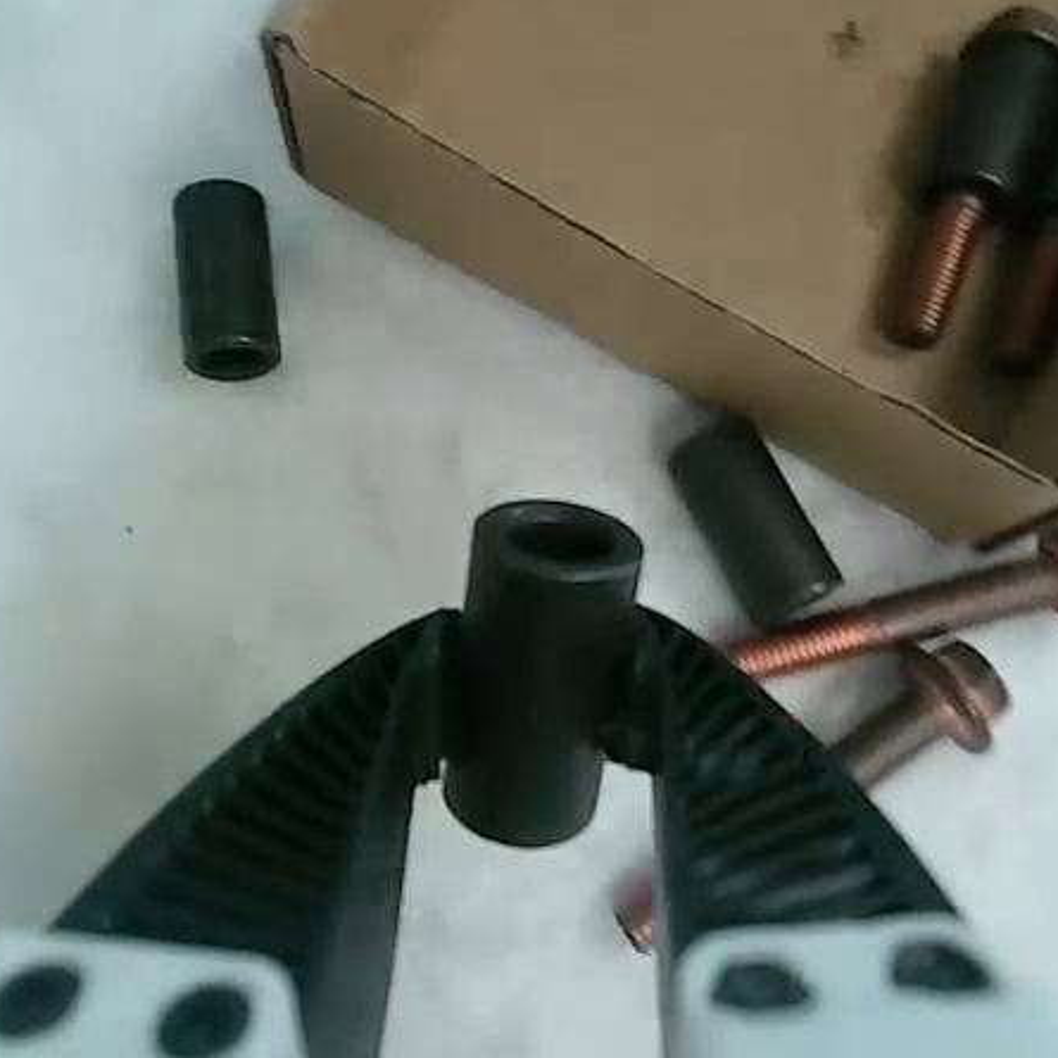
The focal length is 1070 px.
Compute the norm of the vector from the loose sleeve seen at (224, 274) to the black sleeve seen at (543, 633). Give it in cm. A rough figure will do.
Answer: Around 12 cm, point to point.
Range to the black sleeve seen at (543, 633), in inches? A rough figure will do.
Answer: The camera is 4 in from the black sleeve seen at (543, 633).
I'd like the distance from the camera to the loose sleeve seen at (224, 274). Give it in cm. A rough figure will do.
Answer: It's about 20 cm away.
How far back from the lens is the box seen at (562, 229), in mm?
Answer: It's 180 mm away.
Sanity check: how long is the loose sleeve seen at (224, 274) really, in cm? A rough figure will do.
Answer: It measures roughly 4 cm.
